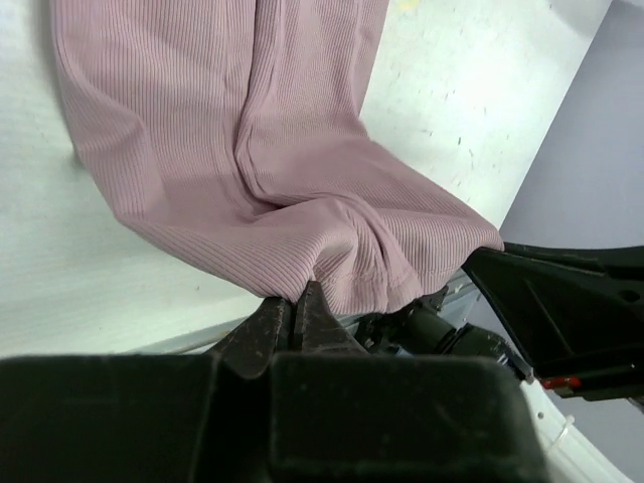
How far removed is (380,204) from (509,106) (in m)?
0.327

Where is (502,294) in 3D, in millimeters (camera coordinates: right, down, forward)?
(108, 28, 225)

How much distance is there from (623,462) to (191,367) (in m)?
0.798

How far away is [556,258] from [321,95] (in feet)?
0.534

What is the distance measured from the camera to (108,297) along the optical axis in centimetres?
21.0

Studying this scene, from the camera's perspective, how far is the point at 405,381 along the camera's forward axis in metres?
0.033

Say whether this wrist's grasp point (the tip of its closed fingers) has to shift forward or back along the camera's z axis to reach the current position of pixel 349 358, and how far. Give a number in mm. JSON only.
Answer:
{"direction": "back", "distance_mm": 115}

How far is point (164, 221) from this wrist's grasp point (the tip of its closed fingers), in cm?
7.6

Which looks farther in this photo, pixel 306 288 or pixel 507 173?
pixel 507 173

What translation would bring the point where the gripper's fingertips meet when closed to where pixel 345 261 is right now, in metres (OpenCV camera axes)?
(0.018, -0.010, 0.009)

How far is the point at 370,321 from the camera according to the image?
1.498 feet

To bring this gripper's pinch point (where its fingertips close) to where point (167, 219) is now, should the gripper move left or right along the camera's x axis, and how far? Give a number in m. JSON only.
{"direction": "left", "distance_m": 0.063}

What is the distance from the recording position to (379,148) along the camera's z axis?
26.3cm

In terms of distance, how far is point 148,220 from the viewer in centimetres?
16.7

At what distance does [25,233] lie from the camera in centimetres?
16.8

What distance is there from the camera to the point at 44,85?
0.148m

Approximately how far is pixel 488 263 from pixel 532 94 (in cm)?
37.1

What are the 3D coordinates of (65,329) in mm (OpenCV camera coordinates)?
(-128, 43, 201)

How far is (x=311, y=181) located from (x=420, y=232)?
0.229 feet

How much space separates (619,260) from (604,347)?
0.154 feet

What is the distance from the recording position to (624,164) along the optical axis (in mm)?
568

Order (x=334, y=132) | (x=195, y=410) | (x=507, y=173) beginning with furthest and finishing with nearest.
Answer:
(x=507, y=173) > (x=334, y=132) > (x=195, y=410)

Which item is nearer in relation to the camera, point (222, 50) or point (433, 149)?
point (222, 50)

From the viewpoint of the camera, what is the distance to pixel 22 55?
0.140m

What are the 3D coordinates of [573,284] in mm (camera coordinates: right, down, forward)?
(133, 20, 201)

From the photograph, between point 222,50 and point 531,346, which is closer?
point 222,50

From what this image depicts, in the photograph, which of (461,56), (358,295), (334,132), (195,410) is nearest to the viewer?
(195,410)
